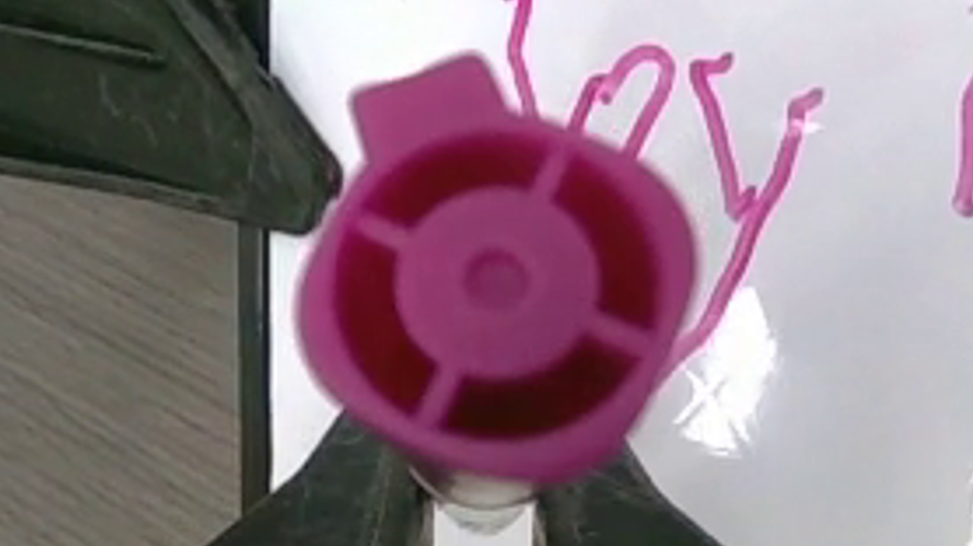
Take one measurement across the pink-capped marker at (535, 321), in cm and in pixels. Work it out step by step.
Real span ≈ 1.6 cm
Edges: (342, 198), (652, 395)
Span in pixels = √((652 - 342)² + (395 - 198)²) = 367 px
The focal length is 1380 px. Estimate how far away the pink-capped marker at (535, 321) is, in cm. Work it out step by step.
Depth = focal length × real span / span in pixels = 1380 × 1.6 / 367 = 6.0 cm
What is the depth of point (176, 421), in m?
0.34
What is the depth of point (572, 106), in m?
0.21
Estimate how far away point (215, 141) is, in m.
0.23
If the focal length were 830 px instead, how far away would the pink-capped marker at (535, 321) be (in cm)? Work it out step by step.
Depth = focal length × real span / span in pixels = 830 × 1.6 / 367 = 3.6 cm
